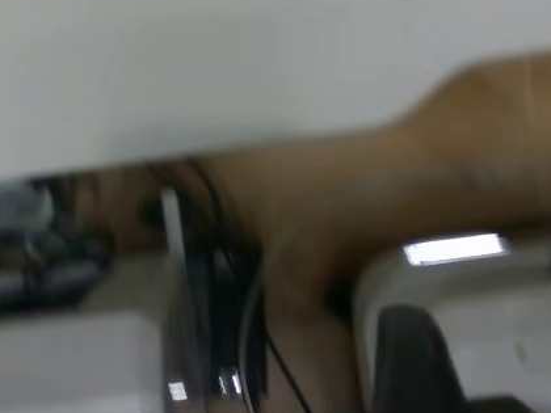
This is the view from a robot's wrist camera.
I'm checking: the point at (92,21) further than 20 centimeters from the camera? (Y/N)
Y.
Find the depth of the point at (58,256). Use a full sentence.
The camera sees the point at (58,256) at a depth of 40.6 centimeters.
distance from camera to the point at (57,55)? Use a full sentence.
In this image, the depth of the point at (57,55) is roughly 37.0 centimeters.
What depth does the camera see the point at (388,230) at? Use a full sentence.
The depth of the point at (388,230) is 42.5 centimeters.
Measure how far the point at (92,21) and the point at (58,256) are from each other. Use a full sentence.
The point at (92,21) and the point at (58,256) sit about 12.0 centimeters from each other.
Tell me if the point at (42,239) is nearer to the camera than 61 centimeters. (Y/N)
Y.
